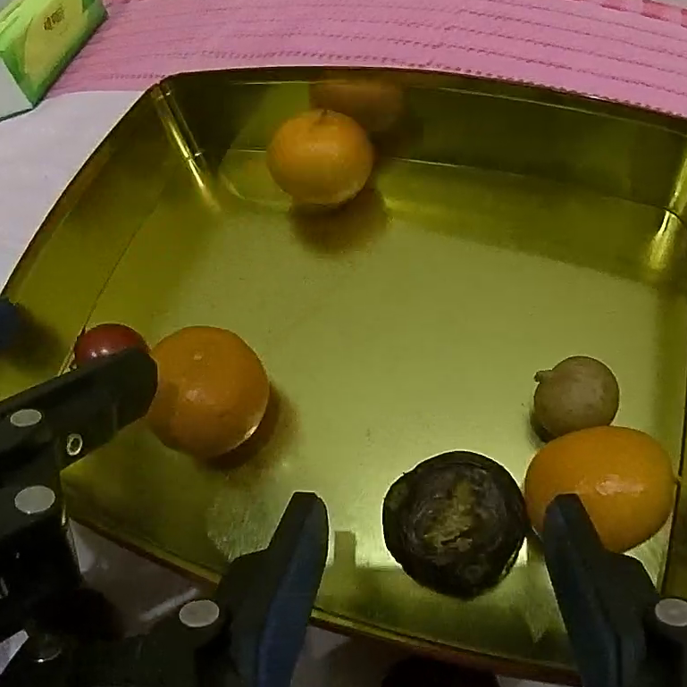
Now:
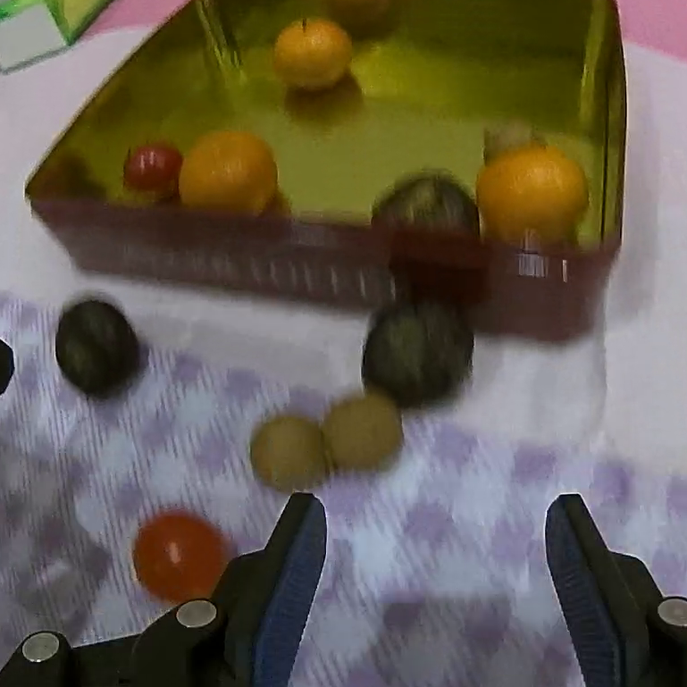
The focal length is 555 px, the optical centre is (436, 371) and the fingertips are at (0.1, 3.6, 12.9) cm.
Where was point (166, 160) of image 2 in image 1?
[125, 350]
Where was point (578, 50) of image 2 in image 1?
[661, 196]
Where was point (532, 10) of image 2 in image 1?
[601, 135]
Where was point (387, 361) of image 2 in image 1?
out of view
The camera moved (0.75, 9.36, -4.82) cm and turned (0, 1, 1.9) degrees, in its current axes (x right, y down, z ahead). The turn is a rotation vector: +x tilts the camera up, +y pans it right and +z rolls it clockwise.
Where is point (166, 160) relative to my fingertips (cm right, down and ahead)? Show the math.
In image 1: (125, 350)
Lens distortion: too large to triangulate
Depth by eye ~ 21.5 cm
Right of the camera ~ -12.1 cm
Down from the camera ~ -9.5 cm
From the fingertips = (right, down, depth) - fingertips = (-12.1, -9.5, 21.5) - (0.1, 3.6, 12.9) = (-12.2, -13.1, 8.6) cm
If I closed now, would that point be between the fingertips? no
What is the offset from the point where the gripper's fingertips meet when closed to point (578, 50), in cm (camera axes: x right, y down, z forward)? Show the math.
In image 1: (661, 196)
Lens distortion: too large to triangulate
Depth by eye ~ 24.6 cm
Right of the camera ~ 7.4 cm
Down from the camera ~ -16.6 cm
From the fingertips = (right, down, depth) - fingertips = (7.4, -16.6, 24.6) - (0.1, 3.6, 12.9) = (7.3, -20.2, 11.7) cm
If I closed now, would that point be between the fingertips? no
